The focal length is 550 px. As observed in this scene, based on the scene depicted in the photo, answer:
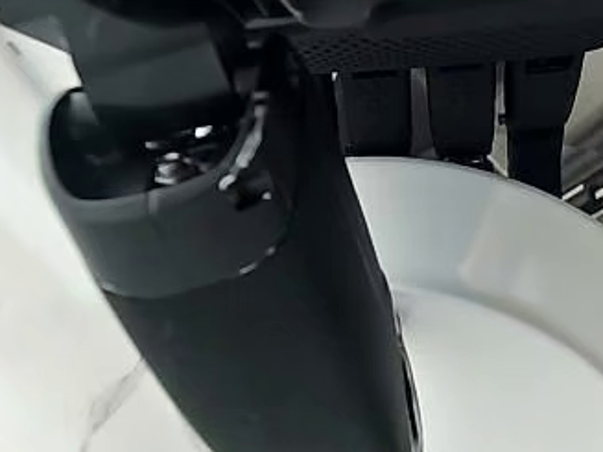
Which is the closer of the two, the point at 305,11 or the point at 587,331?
the point at 305,11

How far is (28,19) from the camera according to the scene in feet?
0.178

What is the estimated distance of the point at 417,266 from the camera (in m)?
0.123

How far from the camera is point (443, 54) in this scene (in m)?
0.081

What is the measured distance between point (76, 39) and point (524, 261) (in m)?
0.100

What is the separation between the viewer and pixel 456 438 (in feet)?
0.483

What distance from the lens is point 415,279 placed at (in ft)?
0.400

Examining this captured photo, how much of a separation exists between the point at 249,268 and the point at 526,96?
9.3 cm

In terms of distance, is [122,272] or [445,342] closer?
[122,272]

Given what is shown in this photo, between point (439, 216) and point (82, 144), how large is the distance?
86 mm

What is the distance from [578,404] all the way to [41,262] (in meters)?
0.395

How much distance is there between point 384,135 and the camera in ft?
0.460

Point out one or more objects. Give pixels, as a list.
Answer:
- plate (535, 386)

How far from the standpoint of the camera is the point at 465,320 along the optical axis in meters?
0.122

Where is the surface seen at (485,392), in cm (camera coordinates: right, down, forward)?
(4.6, 4.2, 13.4)

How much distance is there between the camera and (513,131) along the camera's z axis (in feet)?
0.433

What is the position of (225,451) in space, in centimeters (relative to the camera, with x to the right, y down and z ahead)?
(-0.9, 2.7, 6.8)

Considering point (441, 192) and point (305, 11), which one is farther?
point (441, 192)
